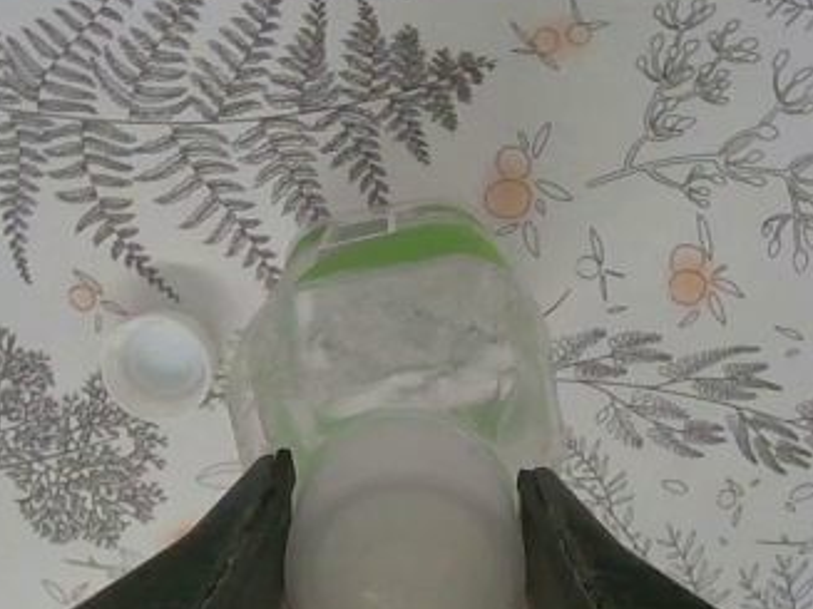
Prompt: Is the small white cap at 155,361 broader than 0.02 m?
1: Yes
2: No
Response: 1

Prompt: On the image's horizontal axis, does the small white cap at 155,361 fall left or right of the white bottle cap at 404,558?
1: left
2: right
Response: 1

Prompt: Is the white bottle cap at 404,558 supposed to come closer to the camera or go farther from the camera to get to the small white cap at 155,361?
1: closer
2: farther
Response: 2

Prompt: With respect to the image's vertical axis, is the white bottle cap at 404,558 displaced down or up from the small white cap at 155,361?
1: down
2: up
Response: 1

